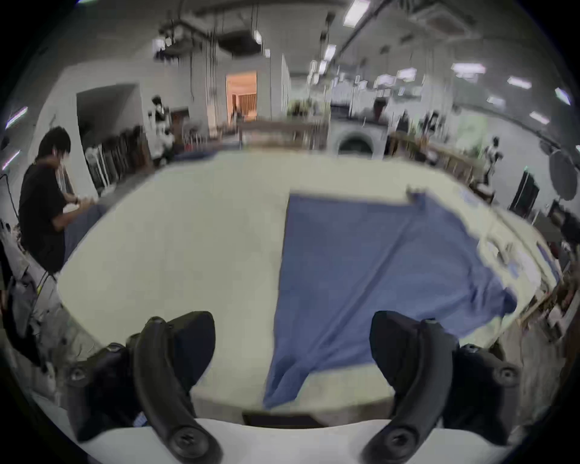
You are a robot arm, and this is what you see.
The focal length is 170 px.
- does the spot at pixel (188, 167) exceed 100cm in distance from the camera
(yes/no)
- no
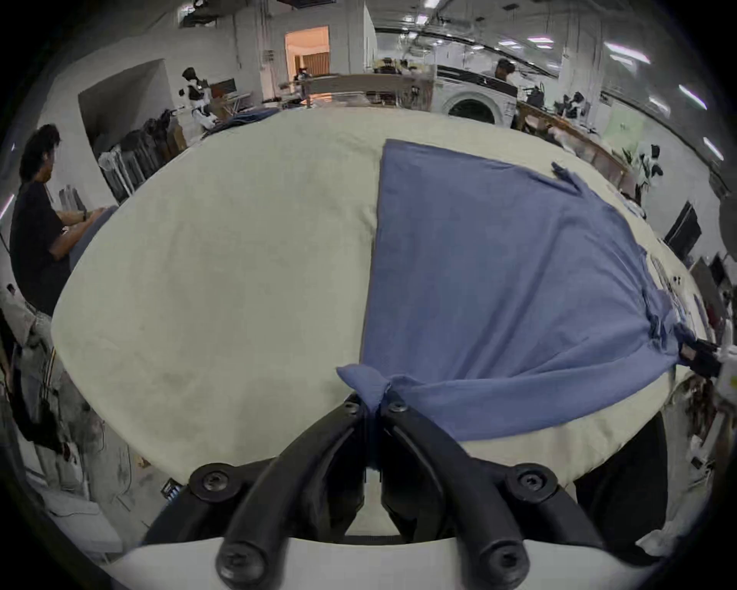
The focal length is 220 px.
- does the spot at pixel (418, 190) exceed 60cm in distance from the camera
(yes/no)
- no
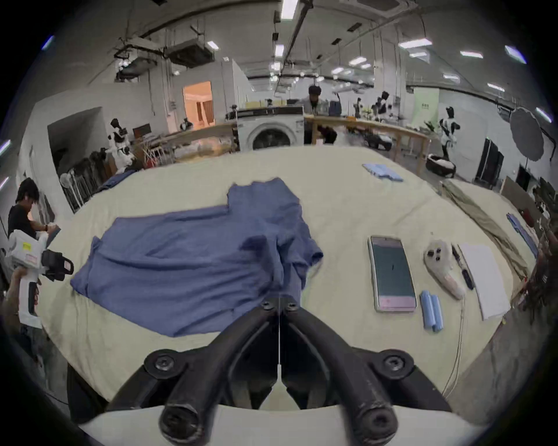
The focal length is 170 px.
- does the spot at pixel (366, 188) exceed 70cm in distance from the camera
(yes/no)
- no
